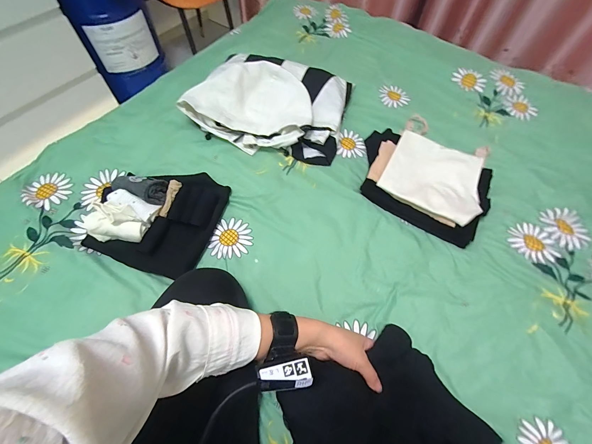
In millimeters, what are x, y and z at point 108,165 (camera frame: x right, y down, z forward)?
(-415, -126, 612)

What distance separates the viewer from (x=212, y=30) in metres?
1.916

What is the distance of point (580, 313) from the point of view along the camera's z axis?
50.4cm

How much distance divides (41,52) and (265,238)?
1.230m

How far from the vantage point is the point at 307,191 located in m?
0.603

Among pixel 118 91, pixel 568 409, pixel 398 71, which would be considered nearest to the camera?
pixel 568 409

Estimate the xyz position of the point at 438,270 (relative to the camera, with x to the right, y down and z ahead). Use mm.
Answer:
(275, 94, 534)

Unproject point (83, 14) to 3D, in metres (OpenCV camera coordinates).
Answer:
(-0.864, -0.847, 1.126)

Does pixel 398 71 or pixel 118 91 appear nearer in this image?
pixel 398 71

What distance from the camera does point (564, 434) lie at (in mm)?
424

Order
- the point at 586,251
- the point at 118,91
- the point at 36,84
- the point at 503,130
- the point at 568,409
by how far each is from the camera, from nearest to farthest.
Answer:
the point at 568,409
the point at 586,251
the point at 503,130
the point at 36,84
the point at 118,91

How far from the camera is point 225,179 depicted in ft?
2.023

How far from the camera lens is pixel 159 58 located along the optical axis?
1.390 meters

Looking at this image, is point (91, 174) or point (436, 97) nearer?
point (91, 174)

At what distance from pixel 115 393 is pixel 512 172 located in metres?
0.813

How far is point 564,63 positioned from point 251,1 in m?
1.631

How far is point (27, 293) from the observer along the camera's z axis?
483mm

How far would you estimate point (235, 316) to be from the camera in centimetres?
34.3

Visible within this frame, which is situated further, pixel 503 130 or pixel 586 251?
pixel 503 130

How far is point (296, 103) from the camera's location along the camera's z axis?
2.296ft

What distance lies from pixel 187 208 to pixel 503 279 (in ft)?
2.045

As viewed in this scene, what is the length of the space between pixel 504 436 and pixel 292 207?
505 millimetres

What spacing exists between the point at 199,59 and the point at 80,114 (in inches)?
33.76
